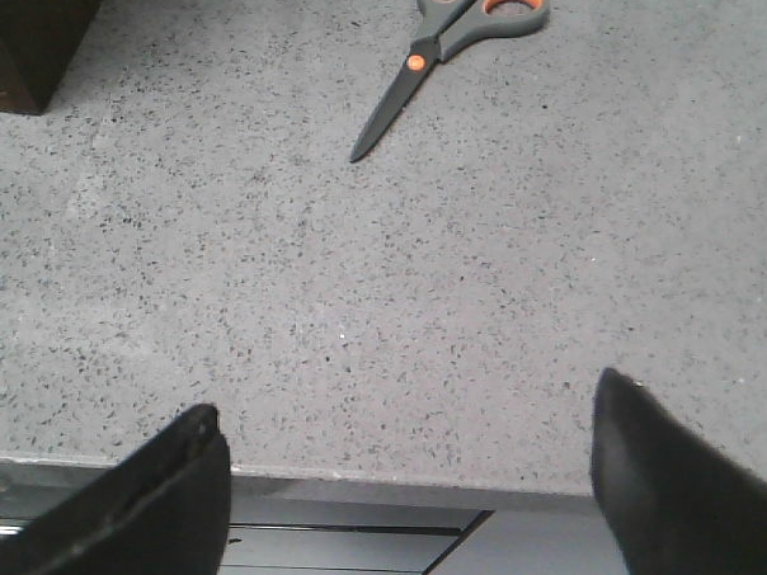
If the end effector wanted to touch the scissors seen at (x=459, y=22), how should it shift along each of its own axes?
Right by 0.029 m; up by 0.080 m; forward by 0.318 m.
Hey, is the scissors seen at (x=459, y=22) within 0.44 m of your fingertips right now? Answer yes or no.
Yes.
